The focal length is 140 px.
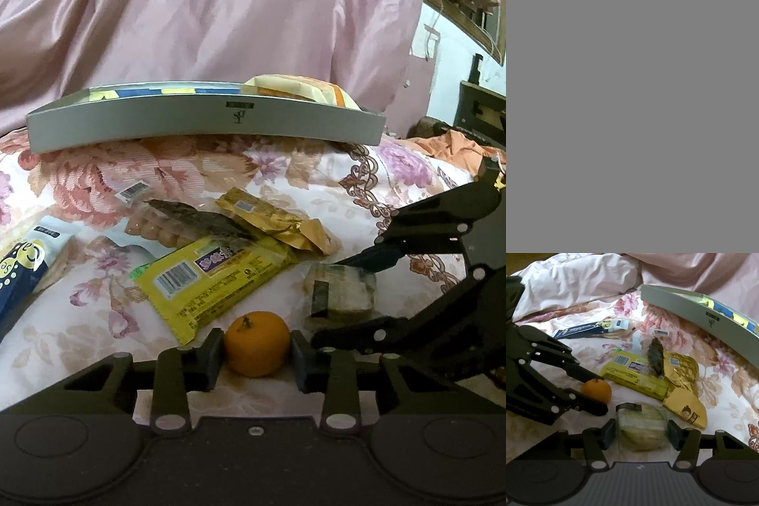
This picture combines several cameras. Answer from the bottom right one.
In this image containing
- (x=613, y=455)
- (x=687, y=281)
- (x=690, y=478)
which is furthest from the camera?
(x=687, y=281)

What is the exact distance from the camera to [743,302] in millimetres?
335

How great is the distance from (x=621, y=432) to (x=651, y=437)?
0.026m

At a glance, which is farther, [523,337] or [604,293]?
[604,293]

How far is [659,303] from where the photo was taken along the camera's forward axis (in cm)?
24.3

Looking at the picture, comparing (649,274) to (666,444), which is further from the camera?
(649,274)

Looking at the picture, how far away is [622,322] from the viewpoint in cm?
27.9

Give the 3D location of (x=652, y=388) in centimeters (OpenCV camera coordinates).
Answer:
(2.6, 1.2, 18.0)

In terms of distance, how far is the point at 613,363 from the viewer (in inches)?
8.25

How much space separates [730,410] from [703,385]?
0.183ft

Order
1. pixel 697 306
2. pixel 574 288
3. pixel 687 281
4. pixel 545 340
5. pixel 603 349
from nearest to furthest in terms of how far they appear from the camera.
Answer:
pixel 545 340
pixel 697 306
pixel 603 349
pixel 574 288
pixel 687 281

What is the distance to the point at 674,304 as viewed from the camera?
214mm

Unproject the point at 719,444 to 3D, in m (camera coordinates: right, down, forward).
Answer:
(0.049, 0.036, 0.064)

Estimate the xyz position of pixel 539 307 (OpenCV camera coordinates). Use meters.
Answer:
(-0.269, -0.210, 0.314)

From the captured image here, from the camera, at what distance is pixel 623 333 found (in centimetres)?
28.1

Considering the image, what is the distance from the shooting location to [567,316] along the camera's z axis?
0.357 m

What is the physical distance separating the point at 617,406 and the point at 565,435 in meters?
0.064

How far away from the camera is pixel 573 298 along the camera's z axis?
0.352 m

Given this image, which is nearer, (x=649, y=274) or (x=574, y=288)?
(x=574, y=288)

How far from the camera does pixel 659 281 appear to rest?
419mm

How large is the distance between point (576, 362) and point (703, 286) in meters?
0.499

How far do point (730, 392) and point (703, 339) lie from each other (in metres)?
0.096

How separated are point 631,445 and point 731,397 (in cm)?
16.5
